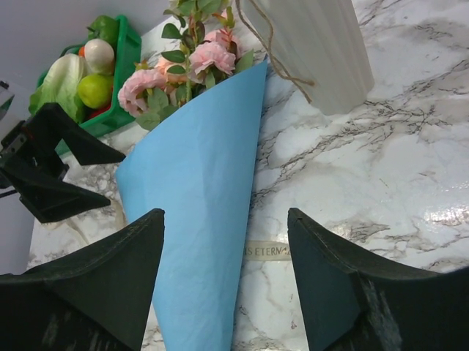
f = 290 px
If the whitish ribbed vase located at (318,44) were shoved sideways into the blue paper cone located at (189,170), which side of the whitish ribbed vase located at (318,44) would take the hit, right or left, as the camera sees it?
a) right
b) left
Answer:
b)
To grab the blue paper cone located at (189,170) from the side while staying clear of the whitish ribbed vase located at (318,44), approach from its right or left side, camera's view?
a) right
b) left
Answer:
b)
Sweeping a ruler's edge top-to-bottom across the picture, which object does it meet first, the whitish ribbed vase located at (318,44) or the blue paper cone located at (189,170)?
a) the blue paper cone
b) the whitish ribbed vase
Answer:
b)
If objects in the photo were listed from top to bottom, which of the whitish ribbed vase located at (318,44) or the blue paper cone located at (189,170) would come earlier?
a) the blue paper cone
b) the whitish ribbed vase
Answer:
b)
